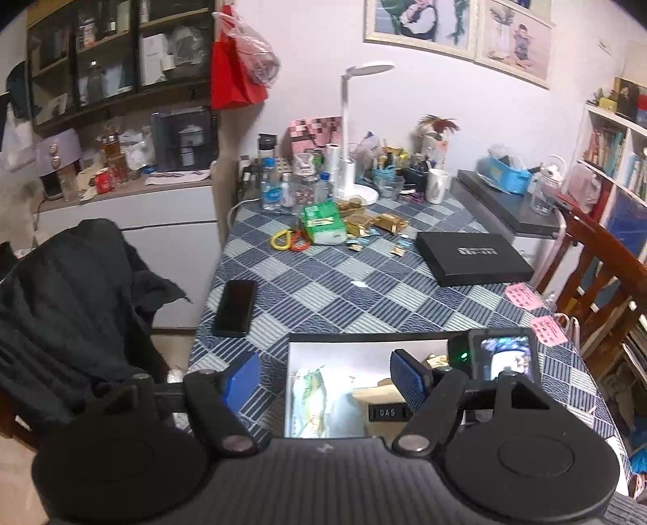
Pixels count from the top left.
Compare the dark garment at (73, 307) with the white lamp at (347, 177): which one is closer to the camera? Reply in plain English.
Pretty sure it's the dark garment.
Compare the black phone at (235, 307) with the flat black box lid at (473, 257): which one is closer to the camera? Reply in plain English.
Pretty sure it's the black phone.
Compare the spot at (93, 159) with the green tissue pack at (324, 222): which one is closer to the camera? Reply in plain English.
Pretty sure it's the green tissue pack at (324, 222).
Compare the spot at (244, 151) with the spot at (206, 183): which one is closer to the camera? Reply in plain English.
Pretty sure it's the spot at (206, 183).
